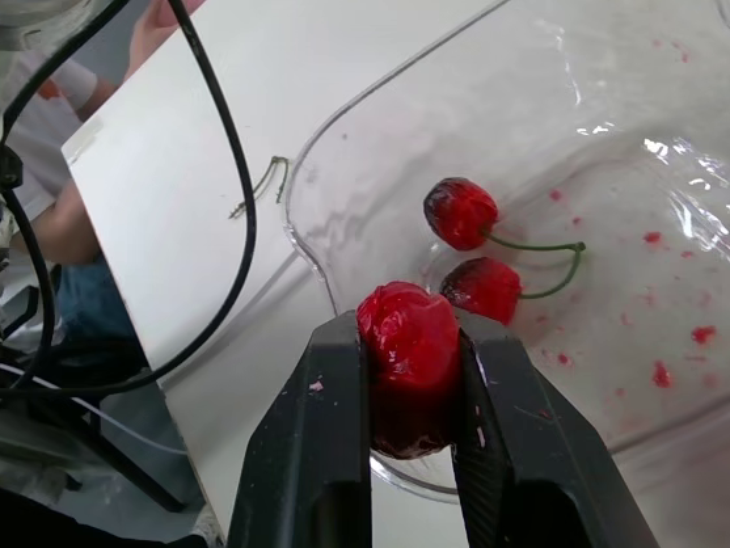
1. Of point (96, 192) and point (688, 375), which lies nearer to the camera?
Point (688, 375)
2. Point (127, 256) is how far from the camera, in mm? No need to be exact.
Around 418 mm
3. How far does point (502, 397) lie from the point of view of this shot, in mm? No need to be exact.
Around 67 mm
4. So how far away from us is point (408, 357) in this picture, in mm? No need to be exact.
Around 77 mm
